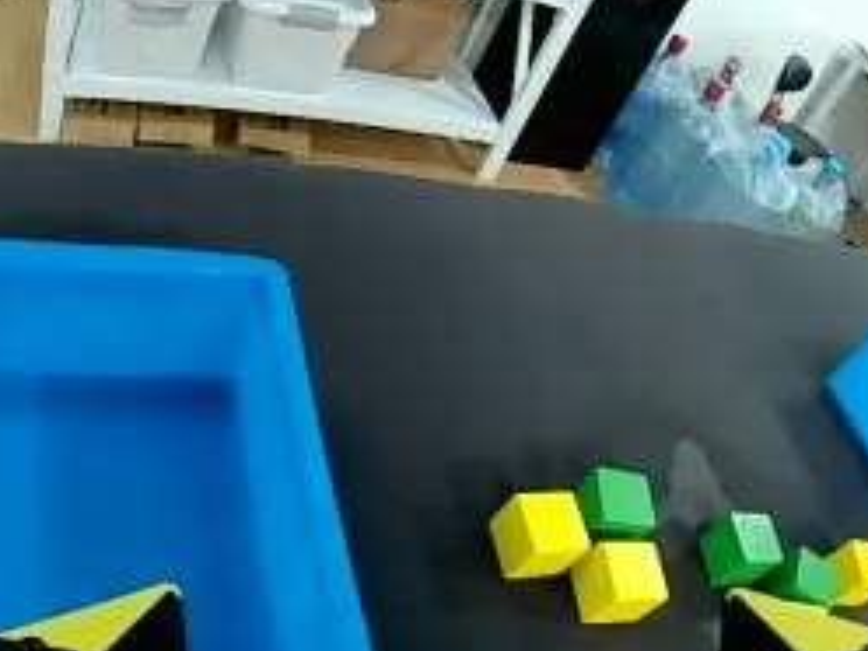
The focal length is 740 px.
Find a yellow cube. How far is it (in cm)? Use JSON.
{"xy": [537, 533], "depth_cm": 31.2}
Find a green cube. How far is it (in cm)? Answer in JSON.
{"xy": [740, 544], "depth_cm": 35.1}
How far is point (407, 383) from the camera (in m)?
0.378
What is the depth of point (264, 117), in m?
1.624
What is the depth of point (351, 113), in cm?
160.7
